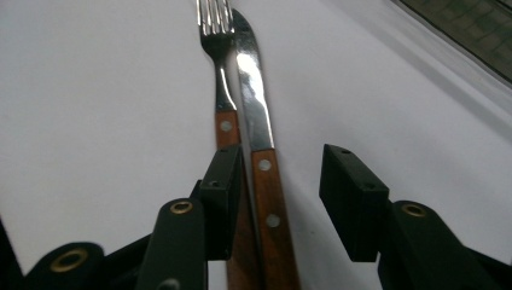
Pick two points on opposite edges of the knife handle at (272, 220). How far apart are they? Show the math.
Physical span ≈ 1.3 cm
Endpoints: (259, 223), (286, 218)
Span in the image = √((286 - 259)² + (223 - 218)²) = 27 px
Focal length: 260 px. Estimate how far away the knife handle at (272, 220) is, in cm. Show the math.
Depth = focal length × physical span / span in the image = 260 × 1.3 / 27 = 12.5 cm
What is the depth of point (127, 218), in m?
0.134
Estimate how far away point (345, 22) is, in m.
0.173
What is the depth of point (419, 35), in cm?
16.6
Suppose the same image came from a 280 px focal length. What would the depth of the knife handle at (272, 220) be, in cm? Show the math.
Depth = focal length × physical span / span in the image = 280 × 1.3 / 27 = 13.5 cm
